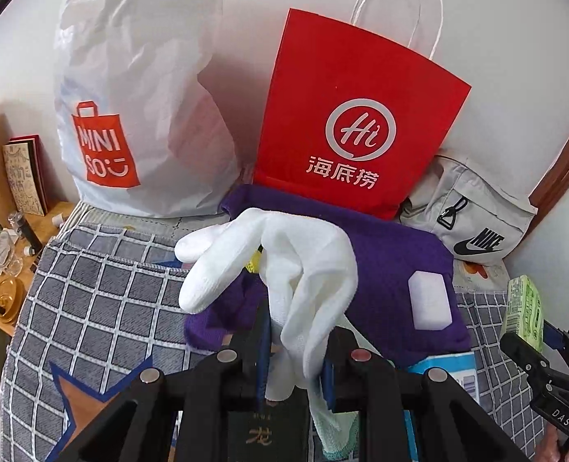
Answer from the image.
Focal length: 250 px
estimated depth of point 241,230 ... 88 mm
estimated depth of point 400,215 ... 427 mm
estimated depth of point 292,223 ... 85 mm
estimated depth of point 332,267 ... 80 mm
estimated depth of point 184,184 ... 268 mm
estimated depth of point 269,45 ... 288 mm
